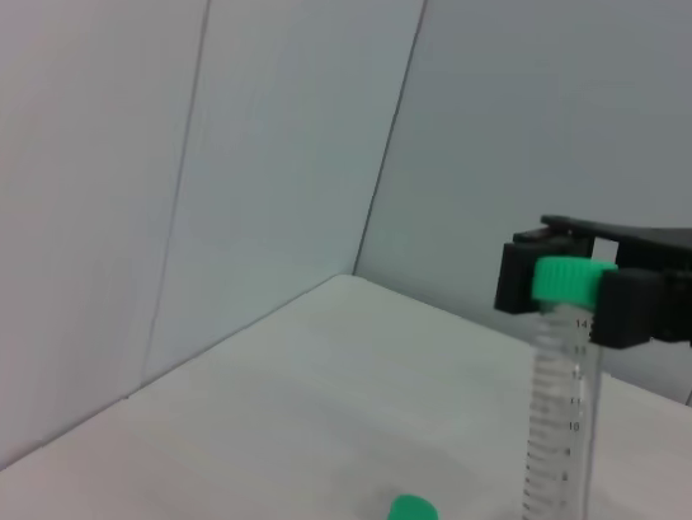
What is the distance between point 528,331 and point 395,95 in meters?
0.295

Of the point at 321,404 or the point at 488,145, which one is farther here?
the point at 488,145

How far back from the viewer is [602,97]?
2.498ft

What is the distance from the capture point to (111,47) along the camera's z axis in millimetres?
408

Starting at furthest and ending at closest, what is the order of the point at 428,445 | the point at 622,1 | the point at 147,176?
1. the point at 622,1
2. the point at 428,445
3. the point at 147,176

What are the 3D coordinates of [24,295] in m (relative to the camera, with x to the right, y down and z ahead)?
(-0.172, 0.019, 0.422)

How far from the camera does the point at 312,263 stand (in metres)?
0.789

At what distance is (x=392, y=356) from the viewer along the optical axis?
2.375ft

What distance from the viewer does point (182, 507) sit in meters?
0.461

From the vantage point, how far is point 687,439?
2.359 feet

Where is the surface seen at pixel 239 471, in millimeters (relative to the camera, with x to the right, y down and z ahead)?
(-69, 137, 506)

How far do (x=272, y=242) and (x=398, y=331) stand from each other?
6.98 inches

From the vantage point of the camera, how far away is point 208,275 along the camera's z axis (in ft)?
1.956

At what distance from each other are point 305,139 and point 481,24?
0.258 m

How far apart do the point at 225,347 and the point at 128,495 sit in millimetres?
208

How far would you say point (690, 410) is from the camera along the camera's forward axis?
0.784m

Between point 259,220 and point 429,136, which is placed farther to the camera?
point 429,136
